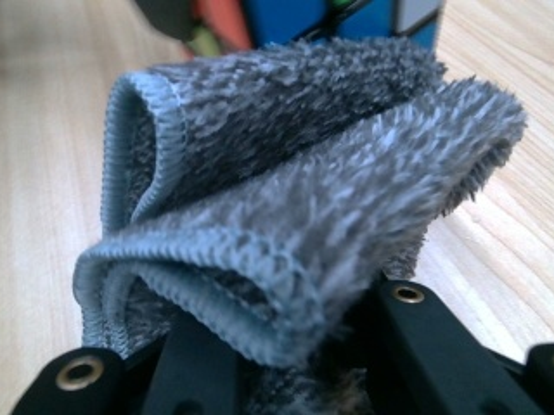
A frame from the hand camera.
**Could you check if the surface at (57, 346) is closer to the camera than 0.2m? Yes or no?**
Yes.

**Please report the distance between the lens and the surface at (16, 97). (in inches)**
9.0in.

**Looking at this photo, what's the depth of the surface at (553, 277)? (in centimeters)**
17.3cm.

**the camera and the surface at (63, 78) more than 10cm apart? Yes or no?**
Yes.

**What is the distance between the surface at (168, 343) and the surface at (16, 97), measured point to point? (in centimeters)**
24.1cm.

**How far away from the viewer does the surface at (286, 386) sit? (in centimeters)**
8.0cm.

